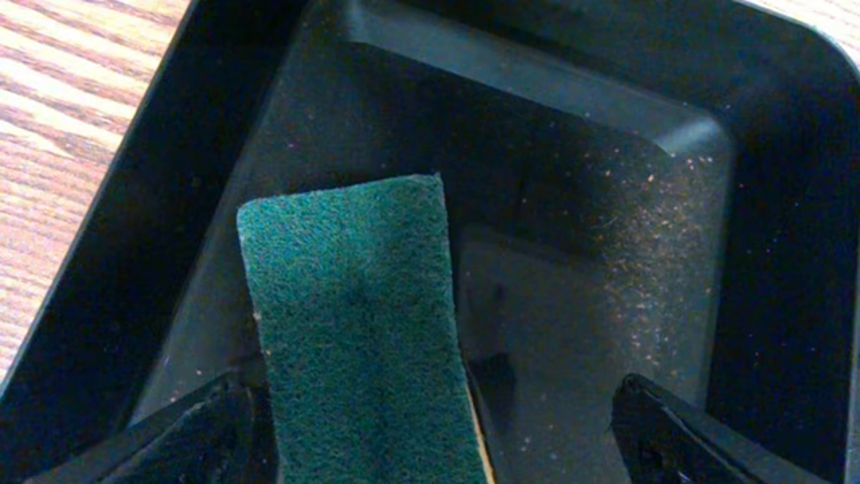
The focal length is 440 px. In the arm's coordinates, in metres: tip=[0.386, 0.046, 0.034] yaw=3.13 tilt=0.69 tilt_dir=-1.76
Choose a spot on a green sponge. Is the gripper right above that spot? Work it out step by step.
Green sponge: at (356, 335)
Going straight down, the gripper lands at: (415, 384)
Error right in the image ≈ -0.017 m
Error up in the image ≈ 0.014 m
Image right, in the arm's axes = (cos(yaw), sin(yaw)) = (cos(3.13), sin(3.13)) = (-1.000, 0.012)
Image up, in the arm's axes = (-sin(yaw), cos(yaw)) = (-0.012, -1.000)
Move = error right × image right + error up × image up = -0.017 × (-1.000, 0.012) + 0.014 × (-0.012, -1.000) = (0.017, -0.014) m
New position = tip + move = (0.386, 0.046) + (0.017, -0.014) = (0.403, 0.032) m
Length of the move = √(0.017² + (-0.014)²) = 0.022 m
Lined up (within 0.02 m)? 0.022 ≥ 0.02, so no
